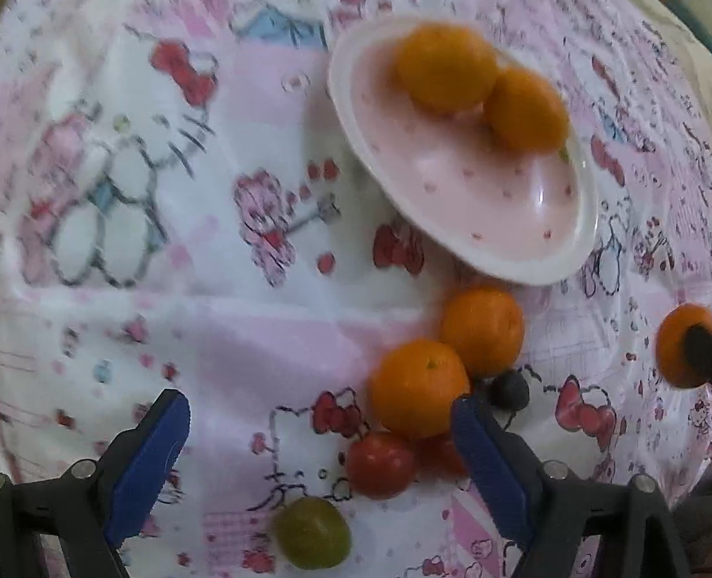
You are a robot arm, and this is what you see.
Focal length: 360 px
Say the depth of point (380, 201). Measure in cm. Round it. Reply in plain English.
Maybe 17 cm.
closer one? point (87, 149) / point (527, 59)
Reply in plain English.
I'd say point (87, 149).
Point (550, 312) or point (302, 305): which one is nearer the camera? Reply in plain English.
It's point (302, 305).
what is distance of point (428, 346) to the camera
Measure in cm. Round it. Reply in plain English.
Somewhere near 15 cm.
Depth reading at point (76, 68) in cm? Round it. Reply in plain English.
Close to 12 cm.
